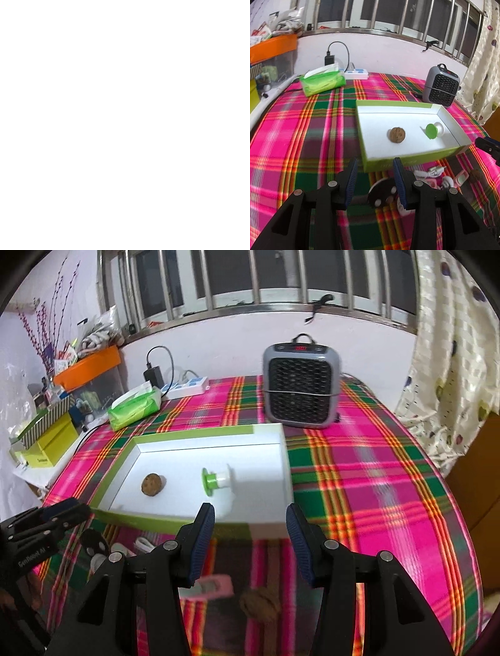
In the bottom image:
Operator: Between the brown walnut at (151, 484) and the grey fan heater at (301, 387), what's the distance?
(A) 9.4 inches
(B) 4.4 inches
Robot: A
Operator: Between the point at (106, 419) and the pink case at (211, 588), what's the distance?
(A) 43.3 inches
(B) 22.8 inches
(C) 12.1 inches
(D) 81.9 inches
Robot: B
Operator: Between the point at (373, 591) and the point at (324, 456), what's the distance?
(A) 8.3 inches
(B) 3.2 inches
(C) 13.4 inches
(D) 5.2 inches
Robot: A
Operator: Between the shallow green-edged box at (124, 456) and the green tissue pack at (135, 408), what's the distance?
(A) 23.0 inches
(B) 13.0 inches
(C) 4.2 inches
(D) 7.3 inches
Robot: D
